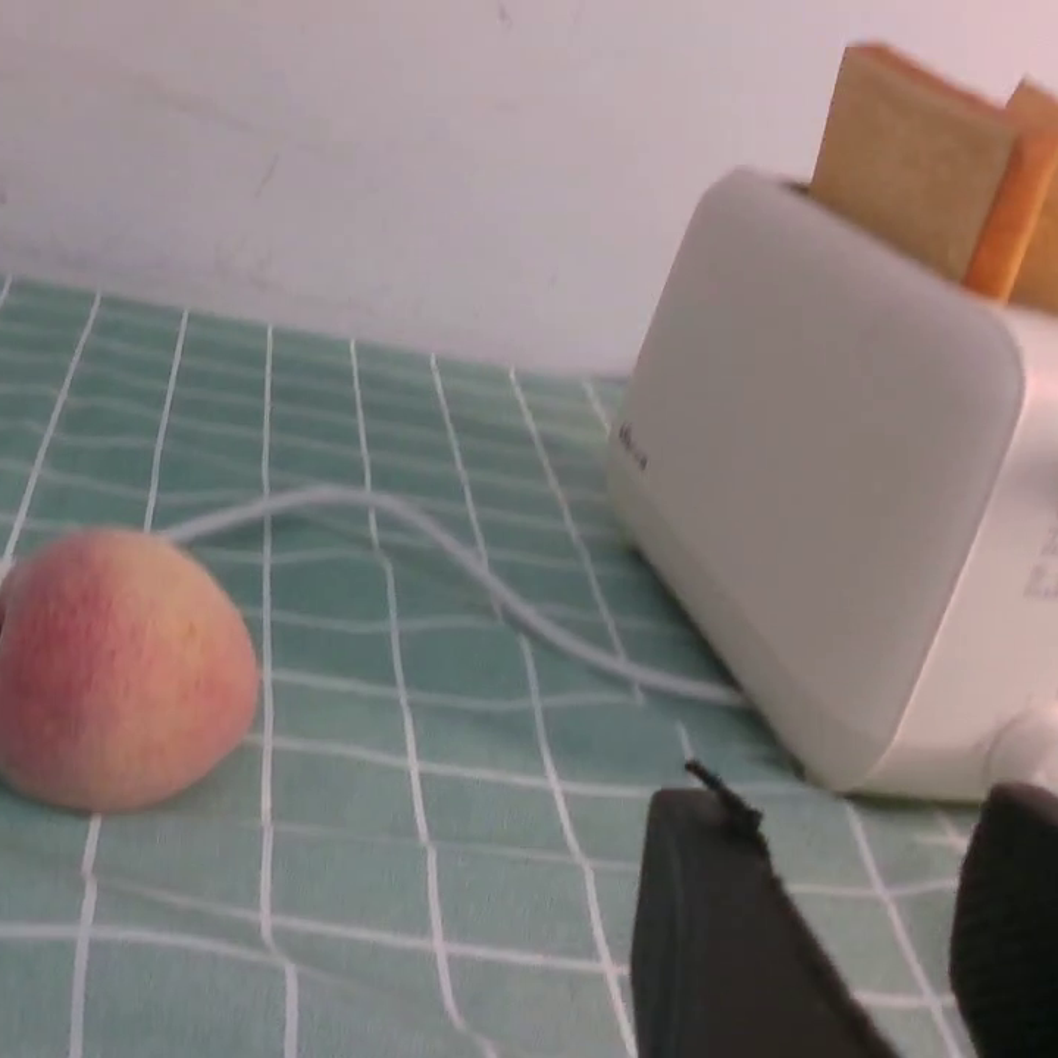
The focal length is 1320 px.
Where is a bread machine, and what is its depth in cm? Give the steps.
Location: (876, 485)
Endpoints: (830, 787), (1009, 307)
Size in pixels = sqrt((1009 - 830)^2 + (787 - 307)^2) = 512 px
Physical size ≈ 15.9 cm
Distance = focal length * physical size / size in pixels = 1320 * 15.9 / 512 = 41.0 cm
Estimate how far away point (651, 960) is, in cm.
10.4
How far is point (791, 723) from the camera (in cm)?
44.7
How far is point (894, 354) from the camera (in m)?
0.42
